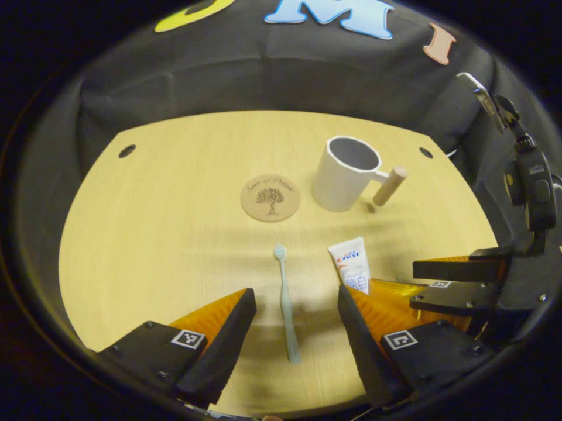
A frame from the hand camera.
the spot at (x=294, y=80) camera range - 45.0 cm
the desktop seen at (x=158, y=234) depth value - 23.4 cm
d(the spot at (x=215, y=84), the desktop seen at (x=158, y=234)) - 54.2 cm
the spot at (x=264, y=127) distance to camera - 40.8 cm
